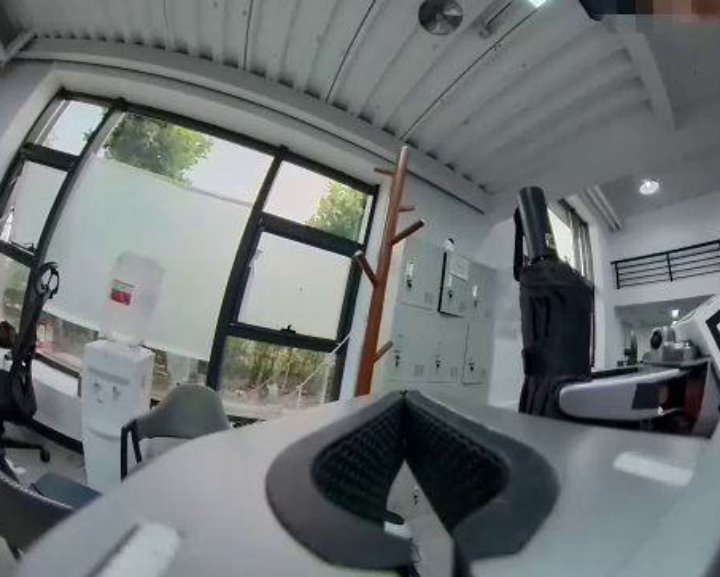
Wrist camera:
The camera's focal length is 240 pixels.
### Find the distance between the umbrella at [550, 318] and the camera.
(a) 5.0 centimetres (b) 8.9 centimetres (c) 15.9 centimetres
c

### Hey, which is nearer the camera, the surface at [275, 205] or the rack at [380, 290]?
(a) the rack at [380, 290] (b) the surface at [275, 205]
a

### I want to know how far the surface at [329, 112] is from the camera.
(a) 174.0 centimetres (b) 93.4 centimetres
a

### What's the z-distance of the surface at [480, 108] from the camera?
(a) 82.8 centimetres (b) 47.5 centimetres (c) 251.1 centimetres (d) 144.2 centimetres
d

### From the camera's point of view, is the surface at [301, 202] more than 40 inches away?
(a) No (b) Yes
b

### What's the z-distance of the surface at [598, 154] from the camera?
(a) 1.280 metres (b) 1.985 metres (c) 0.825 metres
a

